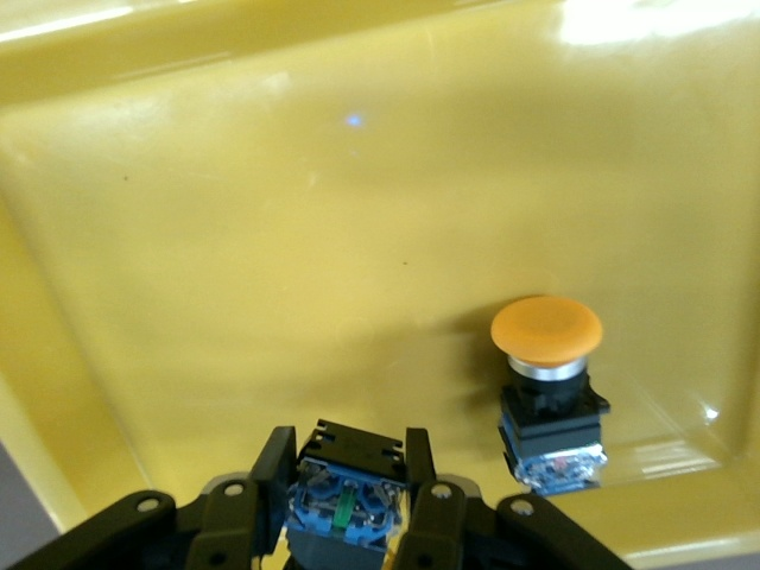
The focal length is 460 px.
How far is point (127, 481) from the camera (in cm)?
20.8
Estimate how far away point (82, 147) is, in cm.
16.2
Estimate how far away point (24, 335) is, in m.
0.17
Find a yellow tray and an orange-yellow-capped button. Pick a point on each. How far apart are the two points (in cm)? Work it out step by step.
Yellow tray: at (278, 208), depth ≈ 17.2 cm
Orange-yellow-capped button: at (542, 331), depth ≈ 17.3 cm
Difference in the image plane ≈ 11.0 cm
Depth difference = 17.3 − 17.2 = 0.1 cm
Distance = √(difference in the image plane² + depth difference²) = √(11.0² + 0.1²) = 11.0 cm
